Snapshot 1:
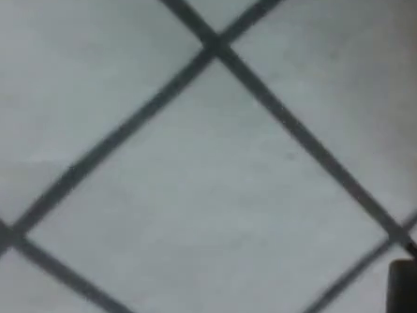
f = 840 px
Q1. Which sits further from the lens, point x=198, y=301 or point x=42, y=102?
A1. It would be point x=198, y=301.

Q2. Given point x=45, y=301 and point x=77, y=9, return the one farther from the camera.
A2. Point x=45, y=301 lies farther out.

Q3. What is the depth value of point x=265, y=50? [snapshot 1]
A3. The camera is 0.129 meters from point x=265, y=50.

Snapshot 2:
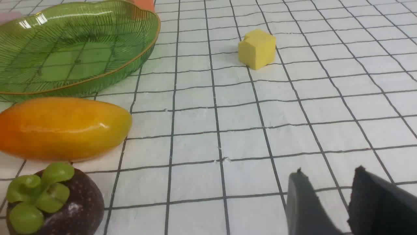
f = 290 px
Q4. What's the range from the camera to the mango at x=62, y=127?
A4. 0.261 meters from the camera.

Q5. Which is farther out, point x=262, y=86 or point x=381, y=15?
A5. Point x=381, y=15 is further away.

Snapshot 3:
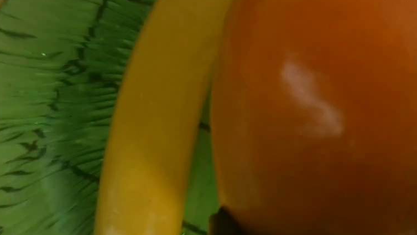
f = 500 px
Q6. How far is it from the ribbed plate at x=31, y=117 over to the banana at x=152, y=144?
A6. I get 0.071 meters.

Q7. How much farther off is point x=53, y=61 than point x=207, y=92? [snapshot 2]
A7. by 0.082 meters

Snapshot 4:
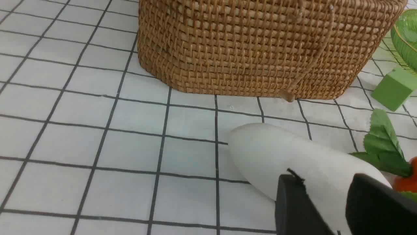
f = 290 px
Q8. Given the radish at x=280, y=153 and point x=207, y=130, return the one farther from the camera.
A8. Point x=207, y=130 is further away.

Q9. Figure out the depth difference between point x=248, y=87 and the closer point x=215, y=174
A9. 0.068 meters.

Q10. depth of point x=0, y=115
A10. Depth: 0.240 meters.

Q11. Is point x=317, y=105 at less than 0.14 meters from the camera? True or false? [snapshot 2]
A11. False.

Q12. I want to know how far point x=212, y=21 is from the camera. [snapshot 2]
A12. Looks like 0.500 meters.

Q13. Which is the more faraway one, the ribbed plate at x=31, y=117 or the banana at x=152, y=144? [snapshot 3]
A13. It's the ribbed plate.

